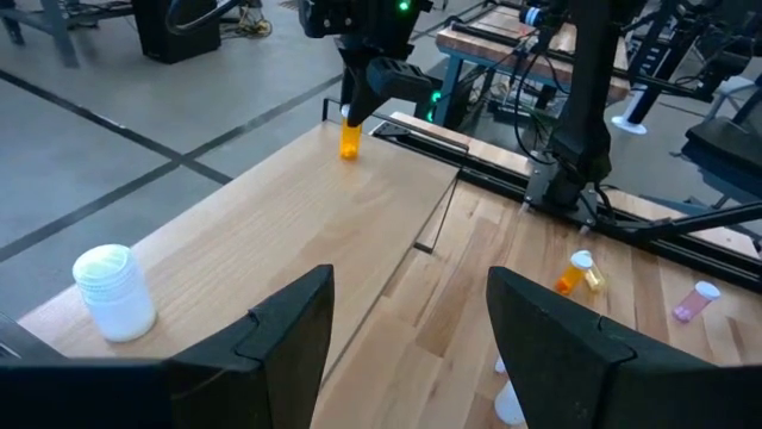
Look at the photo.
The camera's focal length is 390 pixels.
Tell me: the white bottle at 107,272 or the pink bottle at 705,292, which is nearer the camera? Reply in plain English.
Out of the white bottle at 107,272 and the pink bottle at 705,292, closest to the camera is the white bottle.
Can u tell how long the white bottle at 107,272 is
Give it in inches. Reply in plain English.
The true length of the white bottle at 107,272, not its pixel size, is 2.5 inches.
